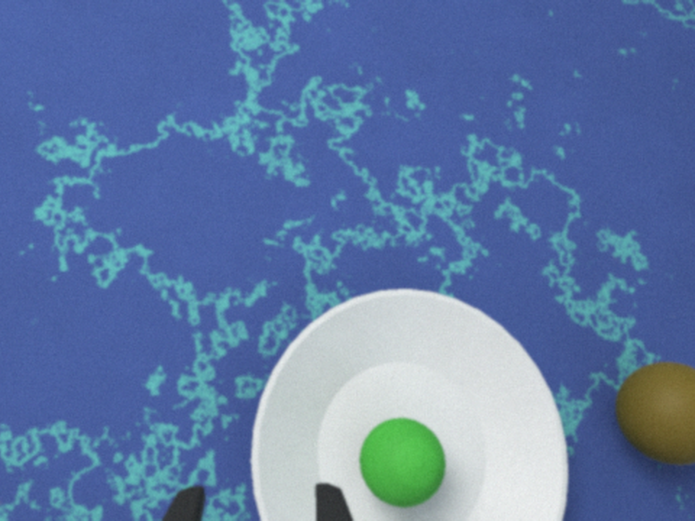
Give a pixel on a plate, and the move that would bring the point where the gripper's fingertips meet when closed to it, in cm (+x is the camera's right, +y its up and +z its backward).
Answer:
[424, 382], offset (6.1, -2.0, -22.4)

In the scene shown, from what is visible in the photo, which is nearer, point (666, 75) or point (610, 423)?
point (610, 423)

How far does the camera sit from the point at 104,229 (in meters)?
0.329

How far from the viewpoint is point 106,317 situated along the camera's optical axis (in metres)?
0.317

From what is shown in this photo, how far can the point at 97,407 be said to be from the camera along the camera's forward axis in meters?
0.305

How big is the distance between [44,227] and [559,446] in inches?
11.72

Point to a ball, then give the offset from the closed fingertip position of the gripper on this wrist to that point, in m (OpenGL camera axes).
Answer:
(403, 462), offset (0.044, -0.046, -0.165)

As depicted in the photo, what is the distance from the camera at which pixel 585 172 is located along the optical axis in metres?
0.432

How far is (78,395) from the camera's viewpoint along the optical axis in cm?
30.4

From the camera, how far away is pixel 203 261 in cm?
34.0

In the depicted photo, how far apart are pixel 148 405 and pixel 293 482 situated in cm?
8.2

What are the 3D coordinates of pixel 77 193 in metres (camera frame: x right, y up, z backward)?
(-0.145, 0.036, -0.330)

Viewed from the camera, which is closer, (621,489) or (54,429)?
(54,429)

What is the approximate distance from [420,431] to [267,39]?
0.251 metres

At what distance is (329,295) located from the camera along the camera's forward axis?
35.6 cm

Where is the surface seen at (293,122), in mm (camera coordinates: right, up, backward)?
(-33, 84, -379)

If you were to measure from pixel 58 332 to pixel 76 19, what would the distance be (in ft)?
0.599

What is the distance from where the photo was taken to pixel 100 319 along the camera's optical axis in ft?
1.038
